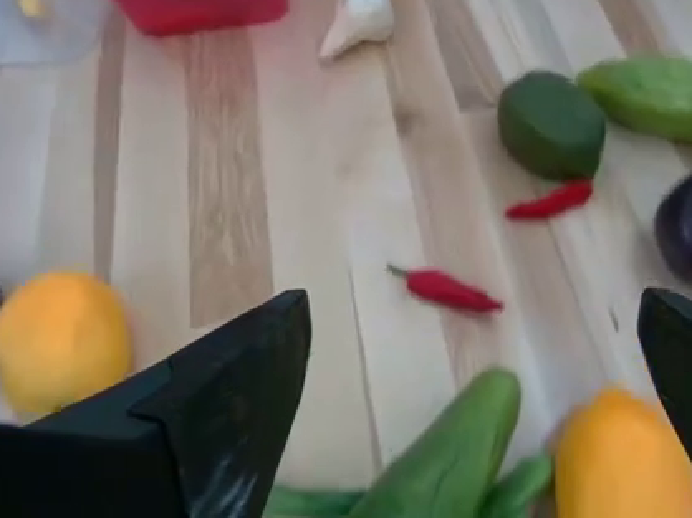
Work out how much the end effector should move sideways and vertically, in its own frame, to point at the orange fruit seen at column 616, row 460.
Right: 0.066 m, down: 0.112 m
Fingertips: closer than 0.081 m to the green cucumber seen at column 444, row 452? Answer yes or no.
No
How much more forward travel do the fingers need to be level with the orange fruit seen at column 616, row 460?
0.074 m
